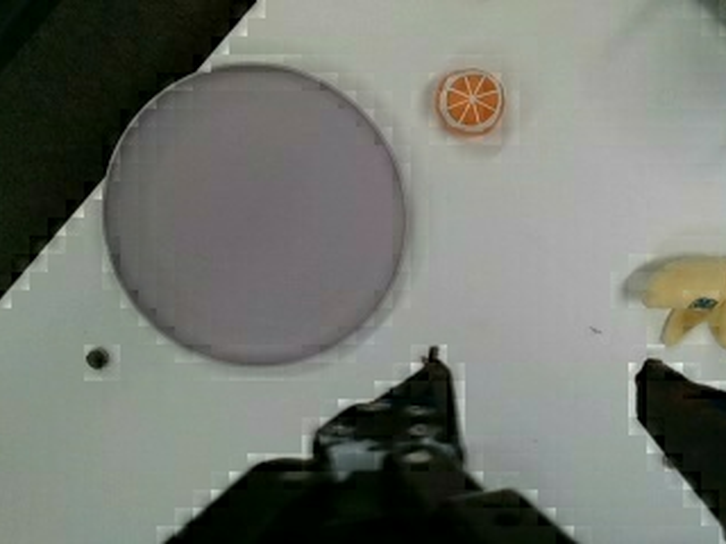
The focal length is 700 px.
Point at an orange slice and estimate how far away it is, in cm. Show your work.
Position in the image: (470, 100)
Edges: (436, 103), (502, 103)
Apparent size = 502 - 436 = 66 px
Actual size: about 5.1 cm
Depth = focal length * actual size / apparent size = 700 * 5.1 / 66 = 54.1 cm
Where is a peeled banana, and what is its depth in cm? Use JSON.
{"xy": [720, 298], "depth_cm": 54.0}
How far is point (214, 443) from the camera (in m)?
0.53
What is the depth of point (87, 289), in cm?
53.0
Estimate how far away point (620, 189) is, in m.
0.55
